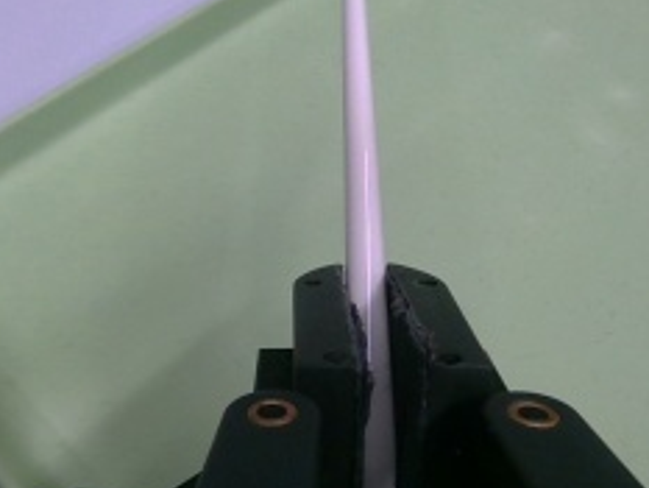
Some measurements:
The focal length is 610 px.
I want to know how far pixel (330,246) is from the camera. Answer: Looks like 7.1 inches.
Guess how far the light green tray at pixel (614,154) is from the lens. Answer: Around 8.4 inches.
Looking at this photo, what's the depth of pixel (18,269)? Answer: Its depth is about 6.5 inches.
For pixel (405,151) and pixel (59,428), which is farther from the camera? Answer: It's pixel (405,151).
